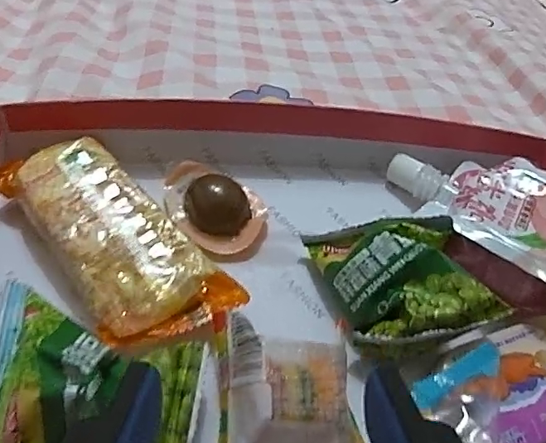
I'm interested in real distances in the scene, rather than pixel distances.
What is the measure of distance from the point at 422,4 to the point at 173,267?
48.1 centimetres

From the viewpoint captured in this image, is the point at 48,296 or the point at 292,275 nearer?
the point at 48,296

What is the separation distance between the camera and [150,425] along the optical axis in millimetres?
102

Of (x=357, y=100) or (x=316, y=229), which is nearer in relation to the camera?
(x=316, y=229)

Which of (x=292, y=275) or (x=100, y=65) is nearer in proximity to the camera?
(x=292, y=275)

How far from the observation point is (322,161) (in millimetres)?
239

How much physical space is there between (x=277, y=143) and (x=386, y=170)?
0.190 feet

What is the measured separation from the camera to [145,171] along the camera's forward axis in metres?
0.217

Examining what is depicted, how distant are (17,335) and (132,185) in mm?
75

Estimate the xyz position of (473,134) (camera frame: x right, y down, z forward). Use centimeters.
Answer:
(10.2, -4.5, 24.2)

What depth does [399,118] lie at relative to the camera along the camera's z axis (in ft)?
0.763

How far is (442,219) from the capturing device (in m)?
0.182

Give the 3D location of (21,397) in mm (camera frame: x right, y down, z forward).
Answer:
(-67, 46, 117)

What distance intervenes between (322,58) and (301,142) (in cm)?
16.2

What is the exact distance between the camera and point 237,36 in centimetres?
36.8

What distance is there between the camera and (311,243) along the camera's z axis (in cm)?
19.7

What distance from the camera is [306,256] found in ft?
0.667
